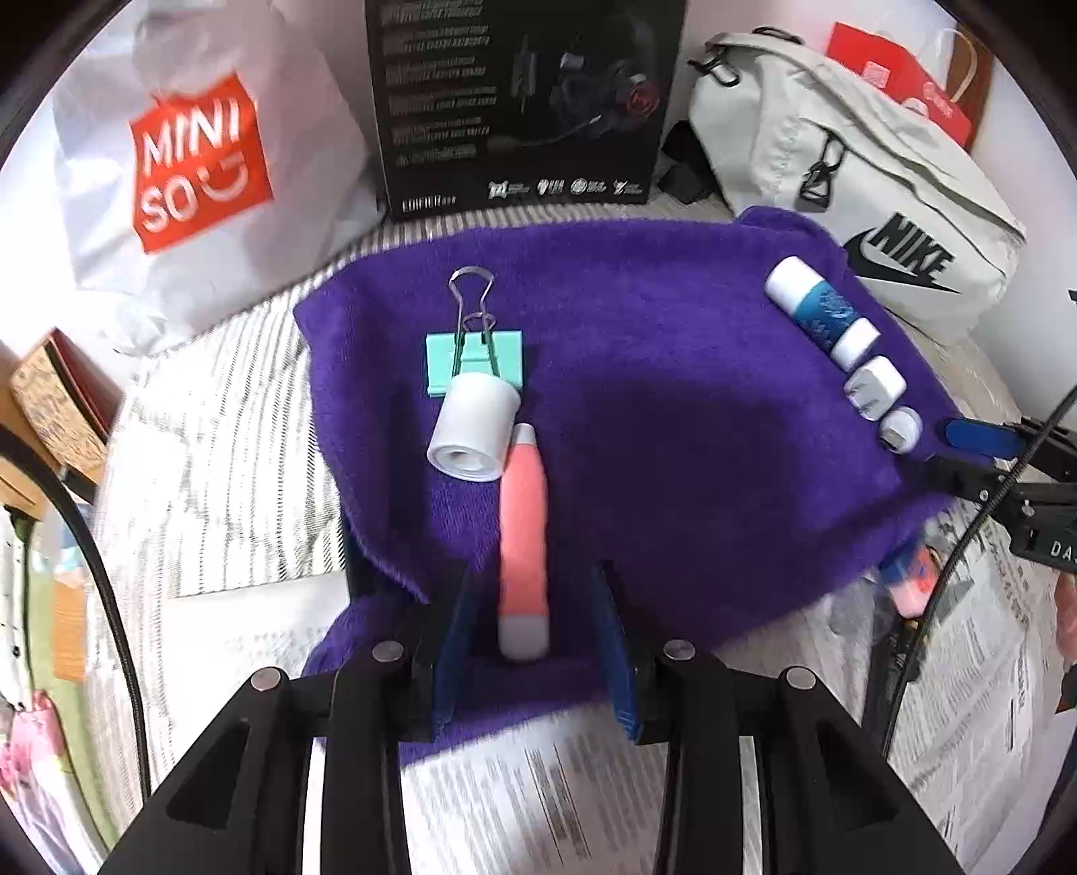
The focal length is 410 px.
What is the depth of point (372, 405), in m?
0.149
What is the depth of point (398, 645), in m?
0.078
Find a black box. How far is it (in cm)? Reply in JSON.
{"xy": [488, 132], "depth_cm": 21.2}
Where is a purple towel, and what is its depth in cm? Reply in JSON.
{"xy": [708, 457], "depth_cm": 16.8}
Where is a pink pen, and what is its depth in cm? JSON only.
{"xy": [525, 609], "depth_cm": 12.3}
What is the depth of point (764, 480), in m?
0.163
